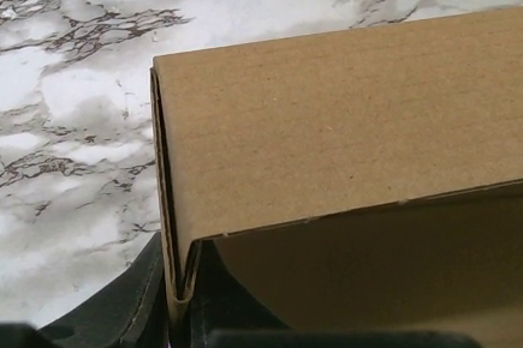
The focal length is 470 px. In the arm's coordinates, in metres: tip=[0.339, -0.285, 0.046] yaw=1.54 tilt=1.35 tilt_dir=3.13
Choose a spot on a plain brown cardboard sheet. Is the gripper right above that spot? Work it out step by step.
Plain brown cardboard sheet: at (422, 142)
Spot straight below the gripper: (182, 246)
Error right in the picture ≈ 0.059 m
Error up in the picture ≈ 0.005 m
Picture right, in the arm's axes = (cos(yaw), sin(yaw)) = (cos(1.54), sin(1.54)) = (0.031, 1.000)
Picture up, in the arm's axes = (-sin(yaw), cos(yaw)) = (-1.000, 0.031)
Move = error right × picture right + error up × picture up = 0.059 × (0.031, 1.000) + 0.005 × (-1.000, 0.031) = (-0.003, 0.059) m
New position = tip + move = (0.339, -0.285) + (-0.003, 0.059) = (0.336, -0.226) m
Length of the move = √((-0.003)² + 0.059²) = 0.059 m
Lined up (within 0.02 m)? 0.059 ≥ 0.02, so no
